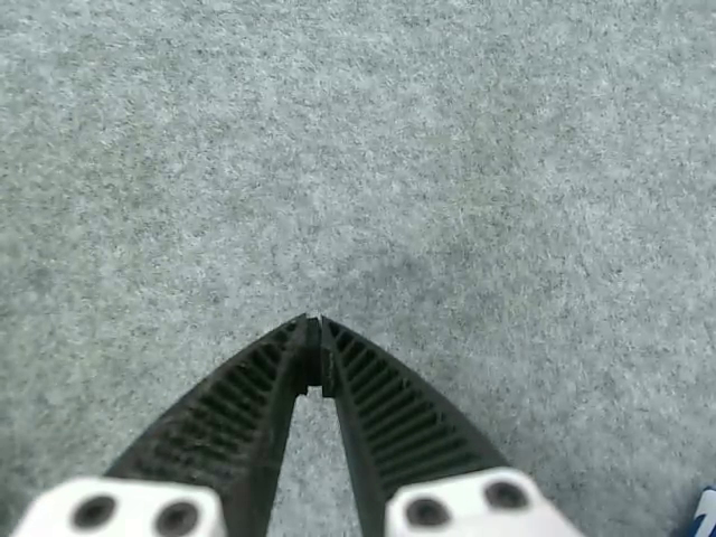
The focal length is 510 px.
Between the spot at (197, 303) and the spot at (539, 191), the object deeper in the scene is the spot at (539, 191).
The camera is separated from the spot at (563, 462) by 127 mm.
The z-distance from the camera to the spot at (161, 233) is 125 mm.
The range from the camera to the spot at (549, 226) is 141 mm.
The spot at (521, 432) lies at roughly 127 mm from the camera.
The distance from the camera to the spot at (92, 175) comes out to 127 mm.
